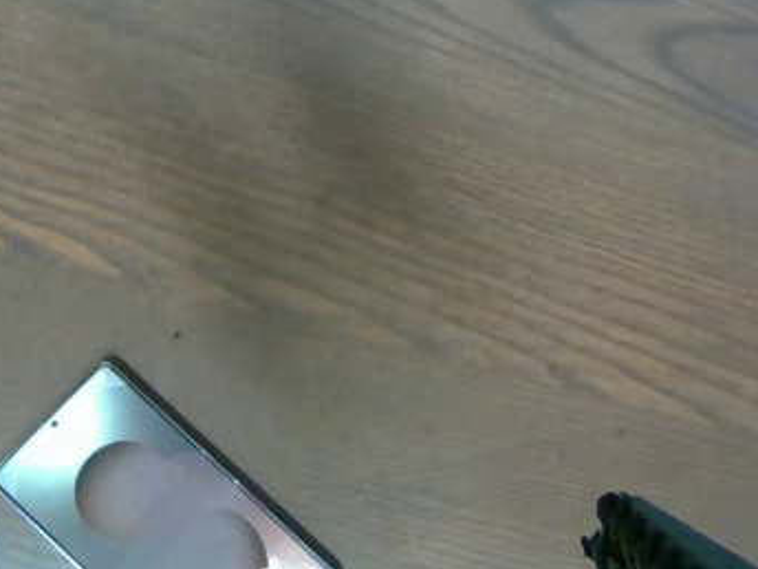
In the left-right direction, the phone located at (117, 479) is displaced from the claw by 9.2 centimeters left.
The phone located at (117, 479) lies ahead of the gripper tips, along the gripper axis, by 19.9 centimeters.
